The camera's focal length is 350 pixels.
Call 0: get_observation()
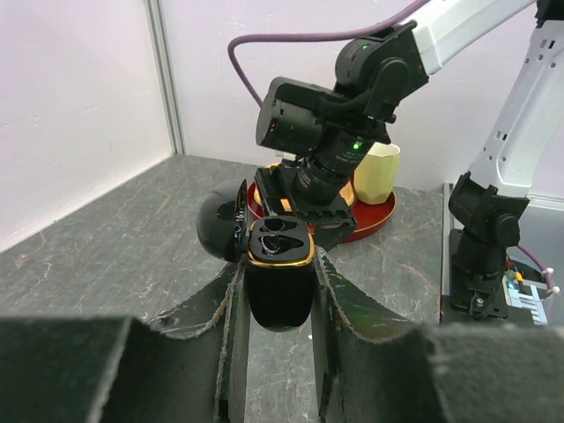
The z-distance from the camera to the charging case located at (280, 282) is 118 millimetres.
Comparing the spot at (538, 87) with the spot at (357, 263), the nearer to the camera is the spot at (538, 87).
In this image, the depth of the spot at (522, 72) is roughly 397 millimetres.
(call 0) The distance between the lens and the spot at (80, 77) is 704 millimetres.
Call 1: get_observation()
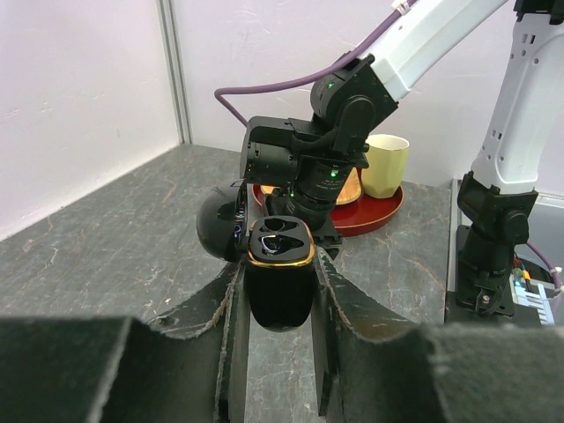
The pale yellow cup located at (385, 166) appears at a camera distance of 648 millimetres.
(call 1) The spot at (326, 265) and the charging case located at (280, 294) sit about 19 millimetres from each other.
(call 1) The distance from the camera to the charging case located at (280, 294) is 121 millimetres.
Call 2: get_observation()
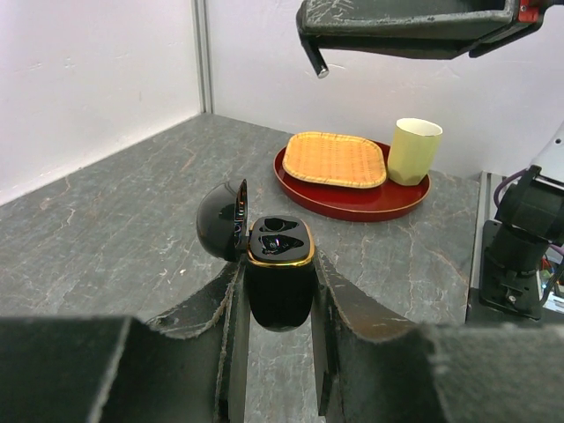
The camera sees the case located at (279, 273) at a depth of 113 millimetres.
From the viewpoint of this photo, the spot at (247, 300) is 118 millimetres away.
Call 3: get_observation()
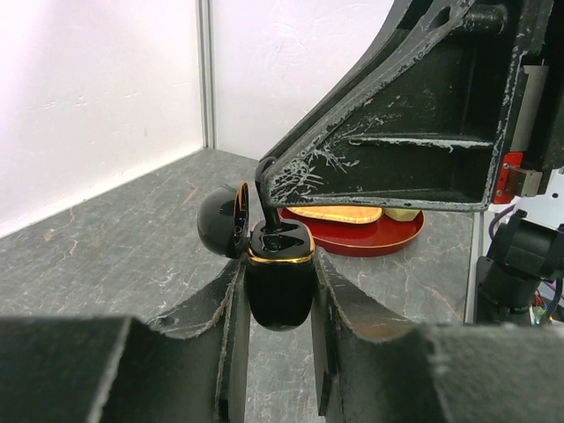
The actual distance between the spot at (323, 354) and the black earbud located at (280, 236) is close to 41 millimetres.
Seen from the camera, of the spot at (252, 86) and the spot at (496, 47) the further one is the spot at (252, 86).
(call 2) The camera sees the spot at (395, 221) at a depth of 582 millimetres.
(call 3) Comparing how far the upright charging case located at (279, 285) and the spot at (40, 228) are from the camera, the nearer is the upright charging case located at (279, 285).
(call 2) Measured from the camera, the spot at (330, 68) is 776 millimetres away.
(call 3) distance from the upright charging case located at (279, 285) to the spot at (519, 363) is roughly 84 millimetres
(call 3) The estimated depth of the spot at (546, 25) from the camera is 105 millimetres.
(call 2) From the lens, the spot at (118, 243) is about 501 millimetres away.
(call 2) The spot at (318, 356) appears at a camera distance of 116 millimetres.
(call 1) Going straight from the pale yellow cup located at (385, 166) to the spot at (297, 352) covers 389 millimetres.
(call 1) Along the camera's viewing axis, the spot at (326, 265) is 125 millimetres out.
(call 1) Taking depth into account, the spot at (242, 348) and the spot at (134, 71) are 867 millimetres apart.
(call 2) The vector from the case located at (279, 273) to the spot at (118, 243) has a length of 458 millimetres.
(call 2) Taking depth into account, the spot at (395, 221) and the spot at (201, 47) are 673 millimetres apart.
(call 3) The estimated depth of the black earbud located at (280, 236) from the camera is 122 millimetres.
